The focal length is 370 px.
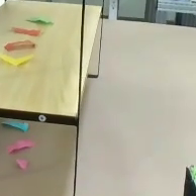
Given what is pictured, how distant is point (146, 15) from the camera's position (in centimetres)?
236.1

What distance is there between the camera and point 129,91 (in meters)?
0.755

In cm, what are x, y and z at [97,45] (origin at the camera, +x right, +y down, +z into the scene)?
(0.0, -13.5, 95.2)

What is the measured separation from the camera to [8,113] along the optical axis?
38.0cm

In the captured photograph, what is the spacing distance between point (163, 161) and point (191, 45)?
516 millimetres

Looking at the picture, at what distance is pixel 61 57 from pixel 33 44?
0.055 meters

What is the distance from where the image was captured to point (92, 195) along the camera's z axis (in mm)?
499

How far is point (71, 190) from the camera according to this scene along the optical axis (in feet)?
1.658

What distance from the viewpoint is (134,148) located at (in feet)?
1.960

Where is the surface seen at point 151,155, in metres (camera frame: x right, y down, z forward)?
(0.086, 0.092, 0.585)

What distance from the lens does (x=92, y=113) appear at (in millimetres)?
675

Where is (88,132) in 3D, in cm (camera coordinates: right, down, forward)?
(-1.6, 6.0, 62.6)

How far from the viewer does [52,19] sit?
2.050 ft

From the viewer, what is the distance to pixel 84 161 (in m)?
0.561

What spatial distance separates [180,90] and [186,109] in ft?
0.252

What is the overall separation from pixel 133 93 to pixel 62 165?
0.864ft

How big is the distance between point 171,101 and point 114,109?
0.125 metres
